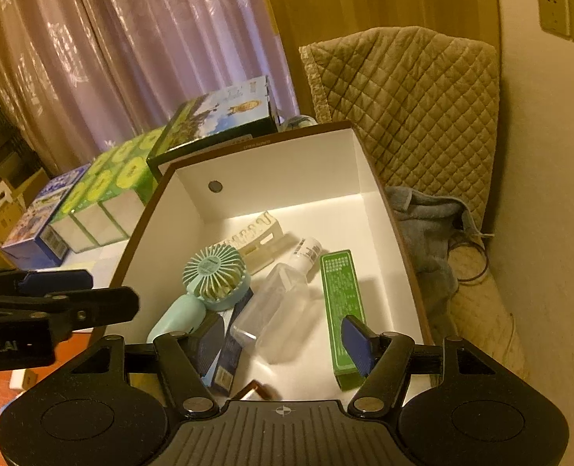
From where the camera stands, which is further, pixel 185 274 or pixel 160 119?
pixel 160 119

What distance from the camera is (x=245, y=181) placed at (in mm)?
391

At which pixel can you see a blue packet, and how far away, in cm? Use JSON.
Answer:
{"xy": [230, 355], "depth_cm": 25.4}

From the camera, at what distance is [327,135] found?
0.342 meters

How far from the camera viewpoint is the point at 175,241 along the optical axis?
34.9 cm

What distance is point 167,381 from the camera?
0.063 m

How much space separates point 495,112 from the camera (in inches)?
18.67

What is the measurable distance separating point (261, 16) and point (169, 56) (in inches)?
18.81

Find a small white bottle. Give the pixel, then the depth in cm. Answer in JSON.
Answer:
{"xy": [309, 250], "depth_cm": 32.4}

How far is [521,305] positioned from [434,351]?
0.751m

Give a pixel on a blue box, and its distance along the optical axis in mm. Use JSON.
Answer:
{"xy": [41, 223], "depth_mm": 471}

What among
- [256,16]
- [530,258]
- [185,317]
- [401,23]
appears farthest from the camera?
[256,16]

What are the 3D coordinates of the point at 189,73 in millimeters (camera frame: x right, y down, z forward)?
(-466, -783, 1222)

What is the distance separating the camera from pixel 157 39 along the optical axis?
1.083 m

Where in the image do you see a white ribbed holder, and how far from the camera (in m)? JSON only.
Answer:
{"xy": [258, 238], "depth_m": 0.336}

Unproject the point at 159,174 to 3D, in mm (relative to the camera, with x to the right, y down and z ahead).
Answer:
(-195, -93, 415)

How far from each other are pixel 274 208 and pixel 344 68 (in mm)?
300

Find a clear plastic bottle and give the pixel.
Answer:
[275,309]

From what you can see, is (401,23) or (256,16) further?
(256,16)

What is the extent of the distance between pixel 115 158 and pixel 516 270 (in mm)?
1002

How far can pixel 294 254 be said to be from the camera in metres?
0.323

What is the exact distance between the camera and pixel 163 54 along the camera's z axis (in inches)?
45.01

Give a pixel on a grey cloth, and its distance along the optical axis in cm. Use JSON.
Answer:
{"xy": [424, 223], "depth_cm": 60.8}
